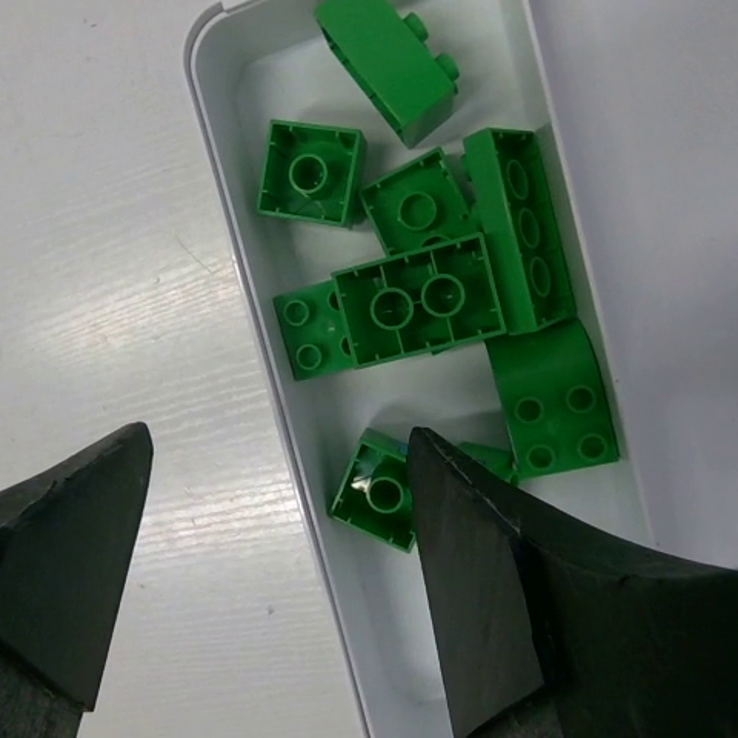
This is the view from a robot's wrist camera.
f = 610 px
[request] Quick check: fingertips to the white tray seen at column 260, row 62, along the approach axis, how far? Report lengths in inches.
[reply] Looks like 5.8 inches.
[request] What's the horizontal offset of the white tray from the tool tip in this view? Report lengths in inches.
[reply] 0.4 inches left to line up with the white tray.
